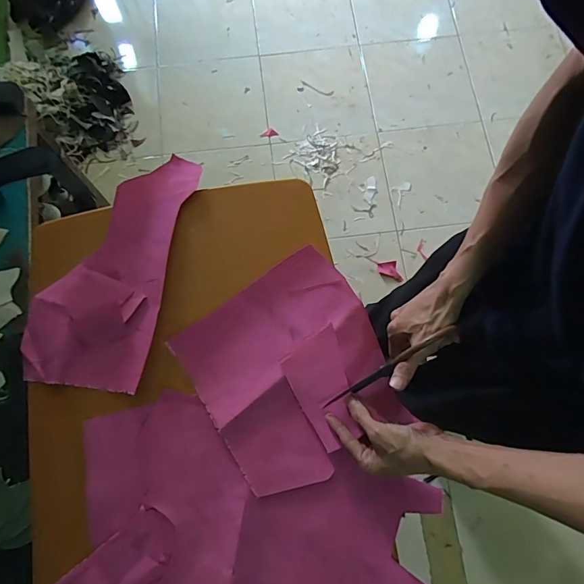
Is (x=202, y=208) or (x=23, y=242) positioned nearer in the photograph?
(x=202, y=208)

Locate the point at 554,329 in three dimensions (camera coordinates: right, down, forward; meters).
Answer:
(0.265, 0.038, 0.414)

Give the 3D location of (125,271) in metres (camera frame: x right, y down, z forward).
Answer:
(-0.263, -0.032, 0.639)

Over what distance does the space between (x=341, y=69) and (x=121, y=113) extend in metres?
0.878

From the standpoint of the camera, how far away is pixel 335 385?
1.842 feet

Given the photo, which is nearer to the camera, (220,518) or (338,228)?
(220,518)

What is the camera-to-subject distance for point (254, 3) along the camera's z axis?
1646 millimetres

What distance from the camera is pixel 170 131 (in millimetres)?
1564

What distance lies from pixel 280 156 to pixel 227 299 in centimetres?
102.9

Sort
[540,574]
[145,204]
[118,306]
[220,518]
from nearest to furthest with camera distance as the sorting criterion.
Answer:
[220,518]
[118,306]
[145,204]
[540,574]

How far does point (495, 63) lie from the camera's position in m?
1.669

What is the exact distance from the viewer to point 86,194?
1225 mm

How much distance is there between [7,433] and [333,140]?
1.361 meters

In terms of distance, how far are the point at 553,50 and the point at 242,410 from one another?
198.1 centimetres

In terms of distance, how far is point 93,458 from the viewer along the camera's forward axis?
58.6 centimetres

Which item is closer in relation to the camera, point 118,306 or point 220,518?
point 220,518

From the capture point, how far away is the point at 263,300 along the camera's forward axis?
2.034 feet

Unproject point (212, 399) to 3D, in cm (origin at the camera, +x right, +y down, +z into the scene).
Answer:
(-11.4, 15.4, 57.8)

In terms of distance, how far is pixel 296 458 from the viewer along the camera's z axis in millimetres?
557

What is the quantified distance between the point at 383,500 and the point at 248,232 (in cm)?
44.6

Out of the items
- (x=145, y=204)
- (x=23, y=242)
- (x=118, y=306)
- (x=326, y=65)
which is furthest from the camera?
(x=326, y=65)

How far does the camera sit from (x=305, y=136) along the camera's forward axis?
156.3cm

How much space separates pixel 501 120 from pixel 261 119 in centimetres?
94.1
